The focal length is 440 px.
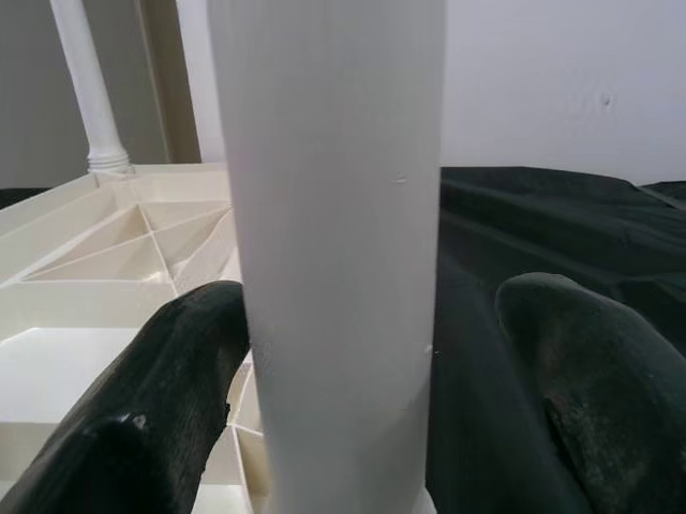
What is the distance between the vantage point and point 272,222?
0.227ft

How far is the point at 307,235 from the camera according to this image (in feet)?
0.22

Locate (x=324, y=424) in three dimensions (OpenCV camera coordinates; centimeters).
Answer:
(-0.4, 3.3, 8.2)

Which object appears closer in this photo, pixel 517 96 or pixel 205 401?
pixel 205 401

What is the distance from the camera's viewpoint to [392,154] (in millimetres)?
65

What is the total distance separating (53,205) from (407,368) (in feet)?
1.46

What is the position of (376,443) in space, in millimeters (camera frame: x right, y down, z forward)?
(7, 38, 84)

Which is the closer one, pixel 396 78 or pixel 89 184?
pixel 396 78

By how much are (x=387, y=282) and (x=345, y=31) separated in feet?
0.12

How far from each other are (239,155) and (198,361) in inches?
1.34

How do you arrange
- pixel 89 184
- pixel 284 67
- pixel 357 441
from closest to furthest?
pixel 284 67, pixel 357 441, pixel 89 184

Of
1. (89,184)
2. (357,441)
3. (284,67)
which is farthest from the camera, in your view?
(89,184)

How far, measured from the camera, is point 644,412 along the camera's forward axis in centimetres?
5.8

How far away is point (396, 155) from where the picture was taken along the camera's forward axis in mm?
66

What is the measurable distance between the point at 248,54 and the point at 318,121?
14 mm

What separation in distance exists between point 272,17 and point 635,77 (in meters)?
0.62

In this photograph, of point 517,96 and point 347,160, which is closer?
point 347,160

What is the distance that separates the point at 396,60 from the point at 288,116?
1.7 cm

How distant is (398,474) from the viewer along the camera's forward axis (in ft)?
0.29

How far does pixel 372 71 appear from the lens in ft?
0.20

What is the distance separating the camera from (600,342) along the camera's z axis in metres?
0.07

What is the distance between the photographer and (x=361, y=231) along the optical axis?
0.07 meters

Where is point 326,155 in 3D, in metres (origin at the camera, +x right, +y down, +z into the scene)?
(-0.002, -0.013, 0.063)
